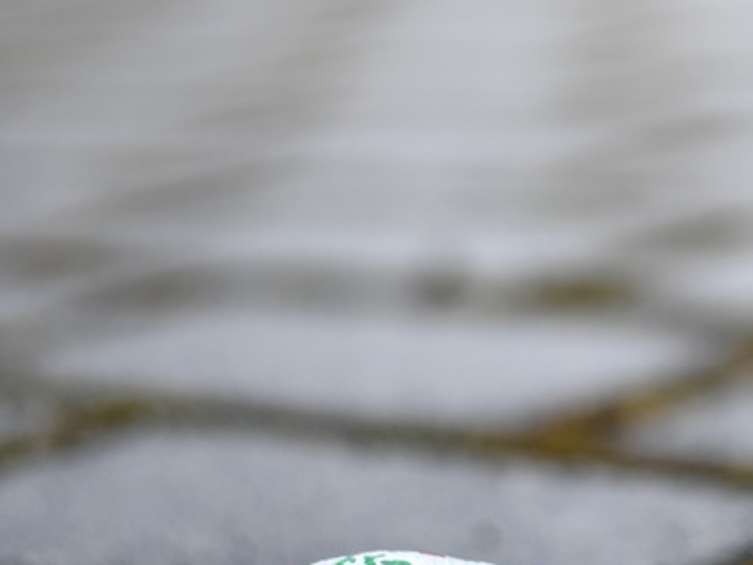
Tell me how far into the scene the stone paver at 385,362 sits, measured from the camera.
83.8 centimetres, roughly.
